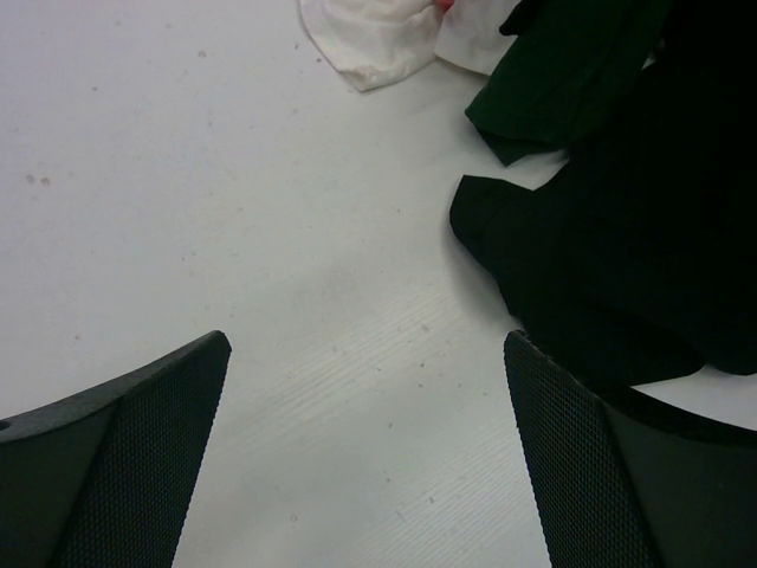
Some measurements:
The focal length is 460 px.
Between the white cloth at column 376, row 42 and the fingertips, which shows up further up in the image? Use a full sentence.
The white cloth at column 376, row 42 is further up in the image.

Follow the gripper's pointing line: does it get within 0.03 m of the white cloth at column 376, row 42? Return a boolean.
False

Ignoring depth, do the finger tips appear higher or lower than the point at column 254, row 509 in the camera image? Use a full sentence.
The finger tips are higher in the camera image.

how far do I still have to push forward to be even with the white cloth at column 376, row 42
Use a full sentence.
Measured along the approach axis, the fingertips are short of the white cloth at column 376, row 42 by 0.406 m.

